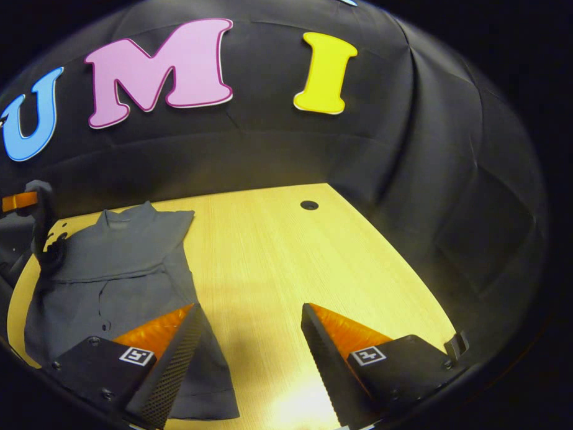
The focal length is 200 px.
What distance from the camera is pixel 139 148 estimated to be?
38.1 cm

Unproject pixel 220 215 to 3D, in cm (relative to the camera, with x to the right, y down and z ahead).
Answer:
(-17.9, 0.0, 52.2)

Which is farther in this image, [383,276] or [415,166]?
[415,166]

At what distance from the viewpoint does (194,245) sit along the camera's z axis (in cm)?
41.6

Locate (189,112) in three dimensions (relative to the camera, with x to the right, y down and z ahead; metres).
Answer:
(-0.214, -0.280, 0.366)

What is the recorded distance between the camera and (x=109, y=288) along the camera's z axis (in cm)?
25.1

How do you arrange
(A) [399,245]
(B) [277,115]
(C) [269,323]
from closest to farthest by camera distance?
(C) [269,323], (B) [277,115], (A) [399,245]

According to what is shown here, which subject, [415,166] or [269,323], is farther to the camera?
[415,166]

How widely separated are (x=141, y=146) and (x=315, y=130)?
0.477 meters

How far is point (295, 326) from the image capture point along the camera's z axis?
0.271 metres

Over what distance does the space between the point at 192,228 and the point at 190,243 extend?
0.059m

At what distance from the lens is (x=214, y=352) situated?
20.7 cm

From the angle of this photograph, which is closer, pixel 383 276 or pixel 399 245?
pixel 383 276

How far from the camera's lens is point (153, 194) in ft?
1.694

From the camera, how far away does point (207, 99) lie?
35.8 centimetres

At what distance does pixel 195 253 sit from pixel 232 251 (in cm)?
8.4

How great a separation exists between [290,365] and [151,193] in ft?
2.038

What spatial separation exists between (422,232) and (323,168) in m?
0.404

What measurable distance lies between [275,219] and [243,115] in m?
0.317

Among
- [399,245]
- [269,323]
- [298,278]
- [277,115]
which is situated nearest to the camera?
[269,323]

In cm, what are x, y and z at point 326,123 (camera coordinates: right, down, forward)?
(12.6, -29.4, 51.0)

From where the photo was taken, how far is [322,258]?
0.410 meters

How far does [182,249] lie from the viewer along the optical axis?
1.279 feet
